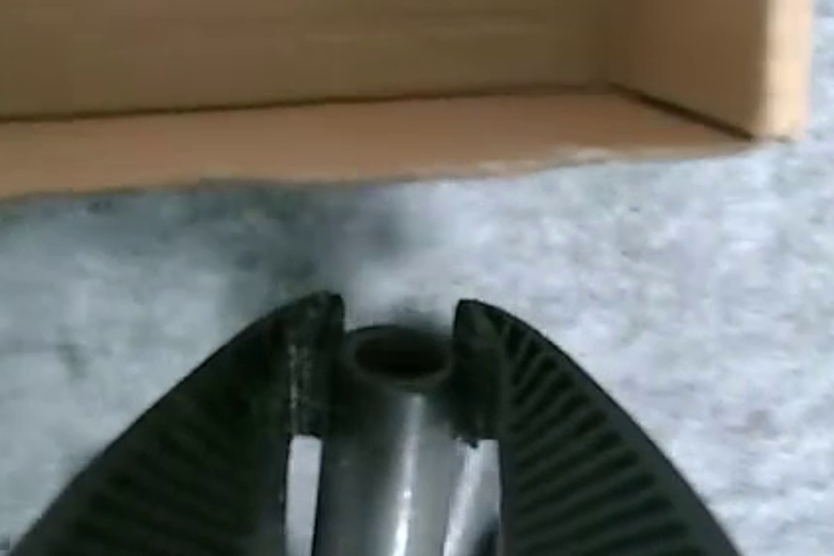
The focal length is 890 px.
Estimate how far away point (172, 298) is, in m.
0.139
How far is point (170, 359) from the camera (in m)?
0.141
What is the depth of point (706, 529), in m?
0.083
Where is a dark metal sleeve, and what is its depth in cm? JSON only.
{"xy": [391, 450], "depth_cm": 11.4}
